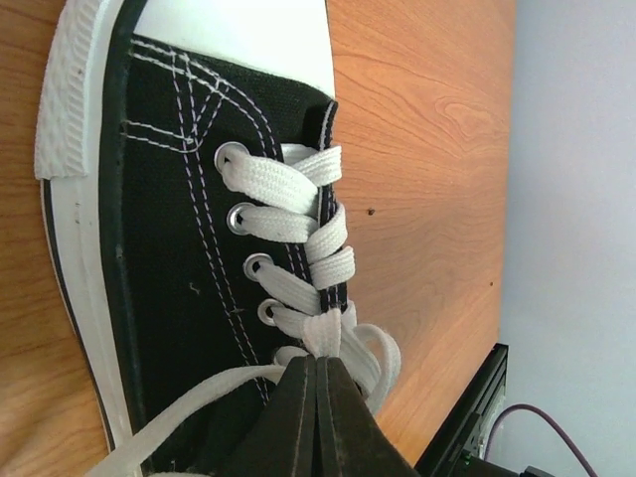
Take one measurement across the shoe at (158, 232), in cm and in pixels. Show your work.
Actual span: about 7.5 cm
Edge pixels: (52, 255), (334, 195)
Span in the image = sqrt((334 - 52)^2 + (255 - 195)^2) = 288 px
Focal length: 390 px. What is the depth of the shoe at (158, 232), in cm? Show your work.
Depth = focal length * actual span / span in the image = 390 * 7.5 / 288 = 10.2 cm
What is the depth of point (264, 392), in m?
0.128
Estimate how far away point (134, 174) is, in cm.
9.0
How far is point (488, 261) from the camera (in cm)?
52.2
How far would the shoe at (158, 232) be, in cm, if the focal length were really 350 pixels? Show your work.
Depth = focal length * actual span / span in the image = 350 * 7.5 / 288 = 9.1 cm
